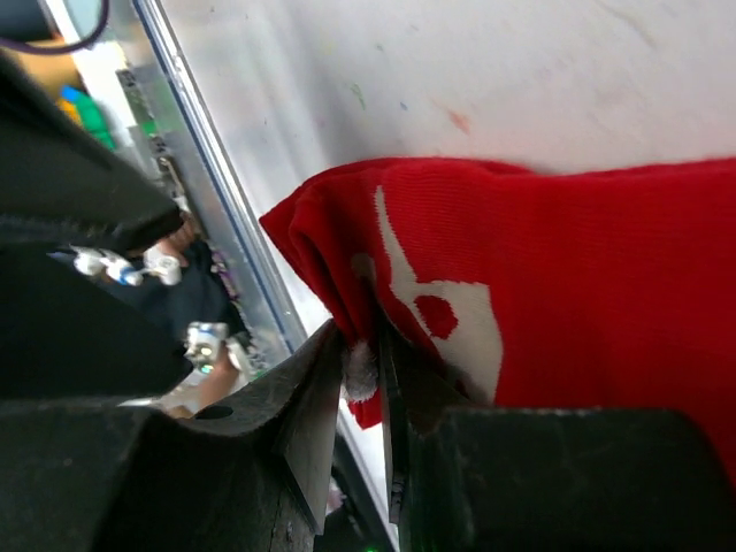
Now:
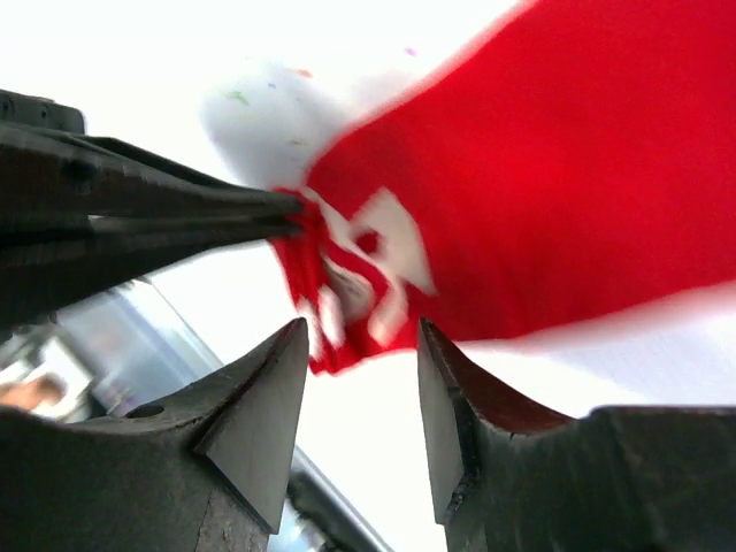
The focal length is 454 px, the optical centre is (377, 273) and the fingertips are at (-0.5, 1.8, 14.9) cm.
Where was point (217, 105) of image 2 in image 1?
[333, 87]
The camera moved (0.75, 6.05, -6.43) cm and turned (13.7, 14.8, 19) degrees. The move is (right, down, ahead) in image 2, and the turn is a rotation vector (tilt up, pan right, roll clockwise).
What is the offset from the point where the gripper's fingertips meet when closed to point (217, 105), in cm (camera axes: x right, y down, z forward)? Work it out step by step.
In image 1: (333, 87)
Lens distortion: small
With the camera's turn undone = (333, 87) rotated by (-13.7, -14.8, -19) degrees = (174, 238)
Shift in y = 238 - 105 = 133 px
Pixels from centre = 238 - 273 = -35 px
Depth = (focal length * move down - pixels from centre * move ahead) / shift = (454 * 6.05 - (-35) * (-6.43)) / 133 = (2746.7 - 225.05) / 133 = 2521.65 / 133 = 19.0 cm
Right of the camera = (x - centre x) * depth / focal length = (217 - 377) * 19.0 / 454 = -6.7 cm
Down from the camera = (y - centre y) * depth / focal length = (105 - 273) * 19.0 / 454 = -7.0 cm
From the fingertips = (right, down, depth) - fingertips = (-6.7, -7.0, 19.0) - (-0.5, 1.8, 14.9) = (-6.2, -8.8, 4.1) cm
Between the fingers? no
